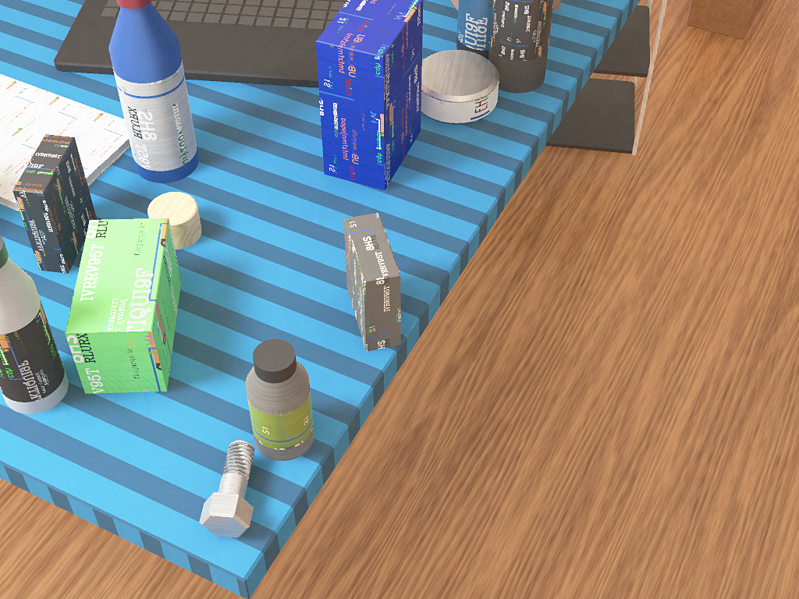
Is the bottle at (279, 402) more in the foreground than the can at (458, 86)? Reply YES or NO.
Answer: YES
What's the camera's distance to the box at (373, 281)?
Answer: roughly 855 mm
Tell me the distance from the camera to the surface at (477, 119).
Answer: roughly 1110 mm
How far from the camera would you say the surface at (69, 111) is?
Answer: roughly 1110 mm
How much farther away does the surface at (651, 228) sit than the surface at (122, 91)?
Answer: roughly 1295 mm
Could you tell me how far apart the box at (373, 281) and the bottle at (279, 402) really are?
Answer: roughly 125 mm
